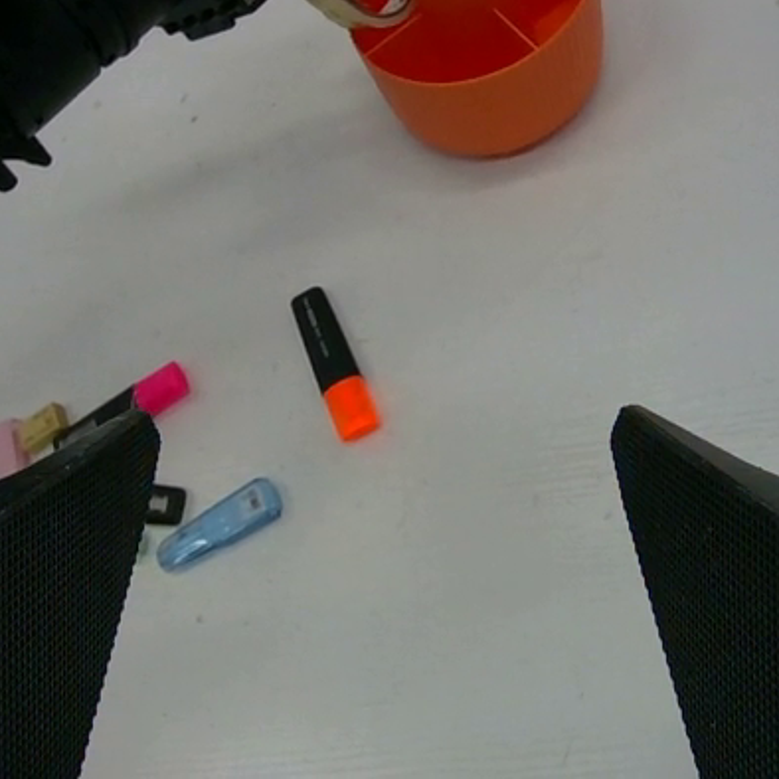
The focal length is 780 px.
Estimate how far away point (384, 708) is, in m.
0.409
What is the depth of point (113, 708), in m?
0.459
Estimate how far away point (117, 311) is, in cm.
57.1
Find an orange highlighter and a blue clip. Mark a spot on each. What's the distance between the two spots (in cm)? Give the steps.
Orange highlighter: pixel (356, 418), depth ≈ 46.1 cm
Blue clip: pixel (250, 507), depth ≈ 46.3 cm
Offset in the image plane ≈ 8.3 cm
Depth offset = 46.3 - 46.1 = 0.2 cm
Straight-line distance = √(offset in the image plane² + depth offset²) = √(8.3² + 0.2²) = 8.3 cm
